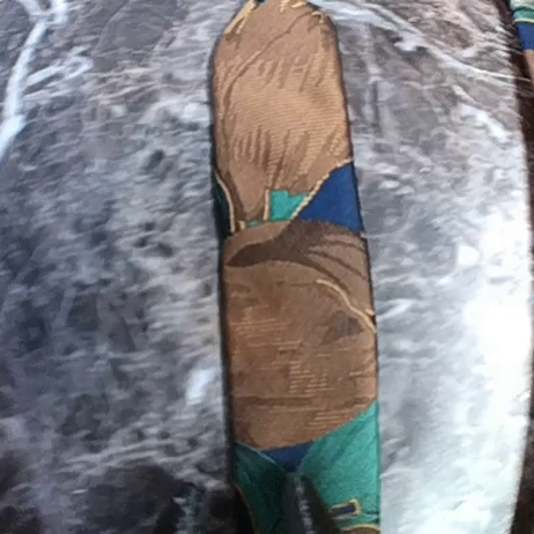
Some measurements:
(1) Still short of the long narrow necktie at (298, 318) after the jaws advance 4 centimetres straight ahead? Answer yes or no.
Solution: No.
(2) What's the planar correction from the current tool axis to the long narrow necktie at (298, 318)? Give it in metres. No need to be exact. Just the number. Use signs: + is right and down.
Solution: 0.01, -0.03
